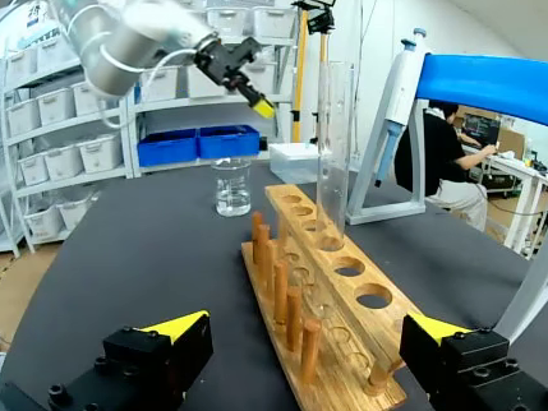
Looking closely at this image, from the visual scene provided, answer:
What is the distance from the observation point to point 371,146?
0.370 m

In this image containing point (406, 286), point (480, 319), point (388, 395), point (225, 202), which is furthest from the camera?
point (225, 202)

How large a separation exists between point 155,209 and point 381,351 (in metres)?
0.456

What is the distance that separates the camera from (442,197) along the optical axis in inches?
56.12

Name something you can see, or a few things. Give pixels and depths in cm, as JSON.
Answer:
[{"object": "wooden rack", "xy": [337, 285], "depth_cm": 15.0}]

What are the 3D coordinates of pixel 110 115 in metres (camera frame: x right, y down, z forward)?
(-1.118, -0.612, 1.506)

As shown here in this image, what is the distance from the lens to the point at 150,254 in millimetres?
333

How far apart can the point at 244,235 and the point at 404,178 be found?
1.526 m

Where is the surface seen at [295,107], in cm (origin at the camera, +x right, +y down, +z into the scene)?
(13.4, -66.6, 174.9)

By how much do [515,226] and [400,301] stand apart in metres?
1.798

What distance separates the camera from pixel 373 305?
0.240 m

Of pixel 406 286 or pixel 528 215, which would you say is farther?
pixel 528 215

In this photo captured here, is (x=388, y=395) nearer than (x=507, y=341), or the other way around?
(x=507, y=341)

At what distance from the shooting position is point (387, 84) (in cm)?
34.3

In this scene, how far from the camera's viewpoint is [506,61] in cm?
16.9

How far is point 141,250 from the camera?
341 mm

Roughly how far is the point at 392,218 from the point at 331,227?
0.933ft

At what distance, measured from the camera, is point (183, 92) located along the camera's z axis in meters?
1.725
